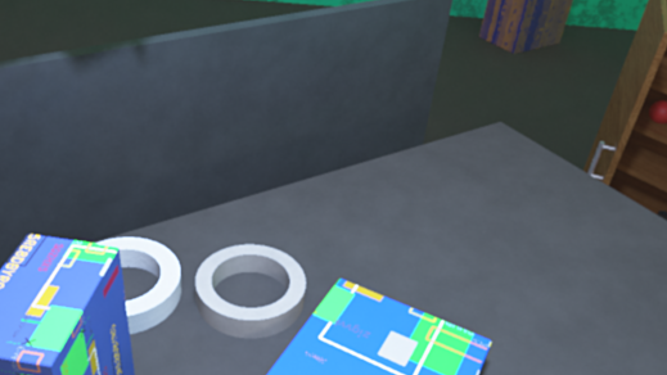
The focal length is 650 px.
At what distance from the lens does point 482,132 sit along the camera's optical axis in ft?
3.143

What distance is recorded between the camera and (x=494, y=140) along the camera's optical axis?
3.091 ft

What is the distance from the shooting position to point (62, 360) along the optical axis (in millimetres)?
349

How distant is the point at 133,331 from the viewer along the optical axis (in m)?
0.580

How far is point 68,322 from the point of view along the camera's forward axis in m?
0.361

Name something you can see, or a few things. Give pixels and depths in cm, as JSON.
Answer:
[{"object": "box", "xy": [59, 353], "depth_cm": 34.5}]

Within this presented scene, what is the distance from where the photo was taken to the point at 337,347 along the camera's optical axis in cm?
55.2

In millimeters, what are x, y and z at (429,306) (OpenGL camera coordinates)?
(94, -117, -652)

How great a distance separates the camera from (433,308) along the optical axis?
2.132 feet

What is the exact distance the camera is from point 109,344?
425 mm
